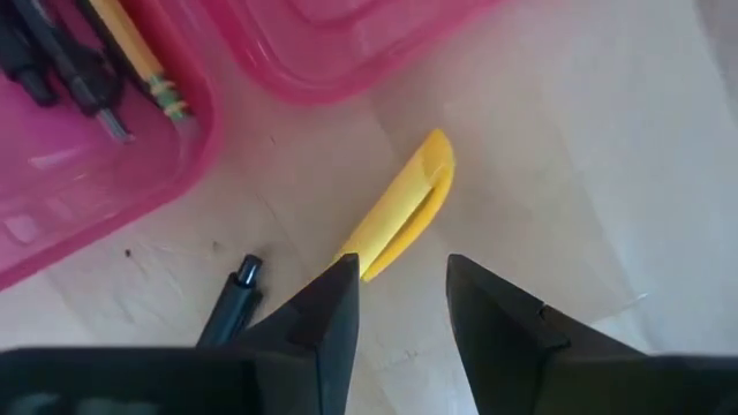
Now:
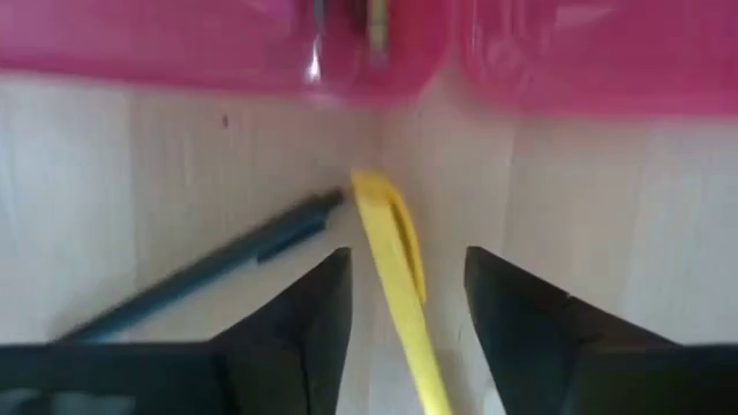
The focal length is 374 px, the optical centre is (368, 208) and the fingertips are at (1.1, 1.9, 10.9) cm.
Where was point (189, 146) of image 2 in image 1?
[119, 290]
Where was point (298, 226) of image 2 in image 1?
[235, 309]
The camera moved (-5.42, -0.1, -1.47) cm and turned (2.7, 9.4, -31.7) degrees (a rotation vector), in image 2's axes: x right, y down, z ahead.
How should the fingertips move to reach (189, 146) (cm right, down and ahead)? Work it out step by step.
In image 1: (119, 290)
Lens distortion: small
With the camera's turn undone = (119, 290) rotated by (-2.7, -9.4, 31.7) degrees = (8, 138)
Parallax in x = 8 − 189 = -181 px
Pixels from centre = 8 − 368 = -360 px
Depth = (focal length × move right − pixels from centre × move ahead) ÷ parallax = (374 × (-5.42) − (-360) × (-1.47)) ÷ (-181) = (-2027.08 − 529.2) ÷ (-181) = -2556.28 ÷ (-181) = 14.1 cm
Right of the camera = (x − centre x) × depth ÷ focal length = (189 − 368) × 14.1 ÷ 374 = -6.7 cm
Down from the camera = (y − centre y) × depth ÷ focal length = (146 − 208) × 14.1 ÷ 374 = -2.3 cm
From the fingertips = (right, down, depth) − fingertips = (-6.7, -2.3, 14.1) − (1.1, 1.9, 10.9) = (-7.8, -4.2, 3.2) cm
Between the fingers? no
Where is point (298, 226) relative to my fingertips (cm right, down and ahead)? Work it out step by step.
In image 1: (235, 309)
Lens distortion: small
With the camera's turn undone = (235, 309) rotated by (-2.7, -9.4, 31.7) degrees = (119, 226)
Parallax in x = 119 − 298 = -179 px
Pixels from centre = 119 − 368 = -249 px
Depth = (focal length × move right − pixels from centre × move ahead) ÷ parallax = (374 × (-5.42) − (-249) × (-1.47)) ÷ (-179) = (-2027.08 − 366.03) ÷ (-179) = -2393.11 ÷ (-179) = 13.4 cm
Right of the camera = (x − centre x) × depth ÷ focal length = (298 − 368) × 13.4 ÷ 374 = -2.5 cm
Down from the camera = (y − centre y) × depth ÷ focal length = (226 − 208) × 13.4 ÷ 374 = 0.6 cm
From the fingertips = (right, down, depth) − fingertips = (-2.5, 0.6, 13.4) − (1.1, 1.9, 10.9) = (-3.6, -1.3, 2.5) cm
Between the fingers? no
